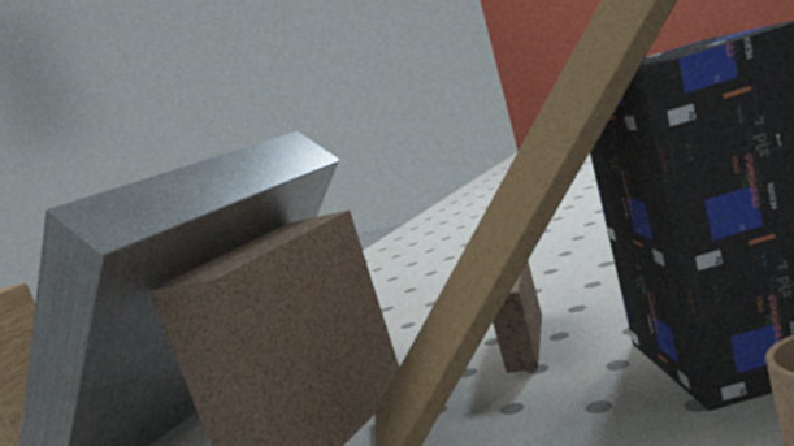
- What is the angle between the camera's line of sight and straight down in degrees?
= 81
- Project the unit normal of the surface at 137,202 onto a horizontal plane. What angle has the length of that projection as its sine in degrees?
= 45
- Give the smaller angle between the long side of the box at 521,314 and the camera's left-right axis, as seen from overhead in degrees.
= 77
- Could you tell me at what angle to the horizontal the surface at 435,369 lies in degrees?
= 46
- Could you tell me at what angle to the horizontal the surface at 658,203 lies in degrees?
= 90
